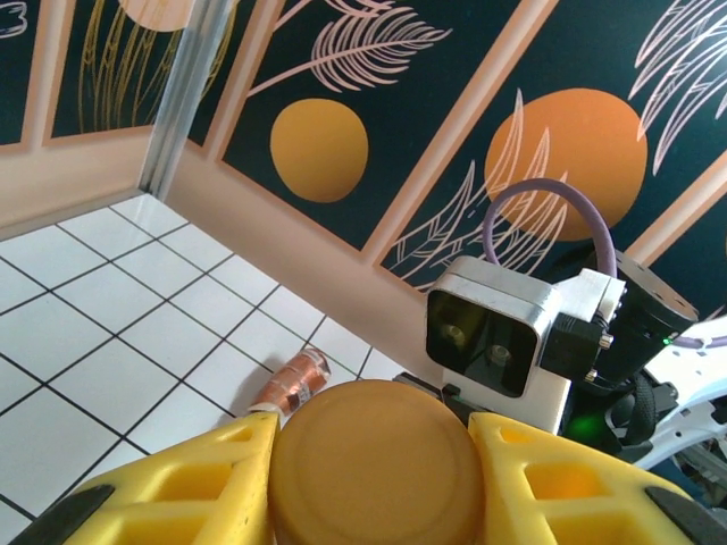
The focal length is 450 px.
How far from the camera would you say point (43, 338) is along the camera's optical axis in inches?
19.87

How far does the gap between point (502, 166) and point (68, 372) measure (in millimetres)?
645

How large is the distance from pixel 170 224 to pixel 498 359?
736mm

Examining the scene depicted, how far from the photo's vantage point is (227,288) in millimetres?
731

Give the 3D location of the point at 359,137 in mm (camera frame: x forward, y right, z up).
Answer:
(743, -3, 227)

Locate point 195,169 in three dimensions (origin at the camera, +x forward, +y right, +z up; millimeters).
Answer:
(845, -312, 199)

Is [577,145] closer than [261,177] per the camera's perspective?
Yes

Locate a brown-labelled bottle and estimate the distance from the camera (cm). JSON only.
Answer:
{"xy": [290, 384], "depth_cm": 58.4}

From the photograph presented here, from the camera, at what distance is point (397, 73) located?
2.257 feet

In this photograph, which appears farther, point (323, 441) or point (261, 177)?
point (261, 177)

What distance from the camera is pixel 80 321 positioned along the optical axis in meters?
0.546

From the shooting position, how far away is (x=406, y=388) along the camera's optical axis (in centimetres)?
8.9

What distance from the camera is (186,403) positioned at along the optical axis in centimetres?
53.5

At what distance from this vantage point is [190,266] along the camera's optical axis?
72.4cm

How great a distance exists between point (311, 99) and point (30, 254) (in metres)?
0.467

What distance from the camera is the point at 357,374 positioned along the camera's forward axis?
73.3 centimetres

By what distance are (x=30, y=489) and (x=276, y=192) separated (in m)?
0.565

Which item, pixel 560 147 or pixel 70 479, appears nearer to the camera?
pixel 70 479
